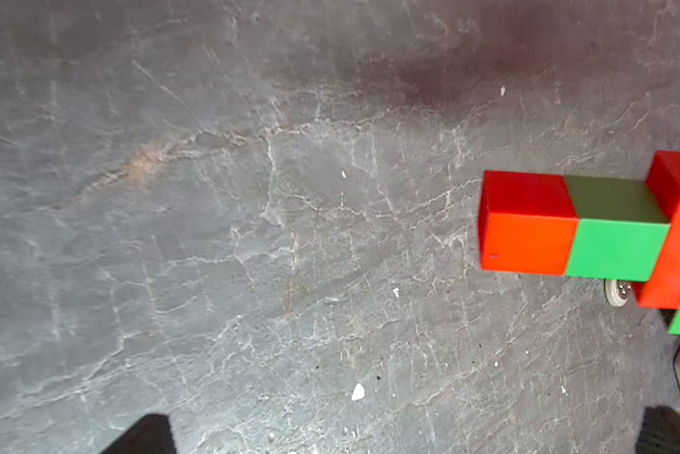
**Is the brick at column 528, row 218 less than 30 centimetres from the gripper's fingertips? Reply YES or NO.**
YES

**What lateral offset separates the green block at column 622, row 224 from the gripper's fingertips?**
9 centimetres to the right

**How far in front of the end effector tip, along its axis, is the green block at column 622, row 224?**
11 centimetres

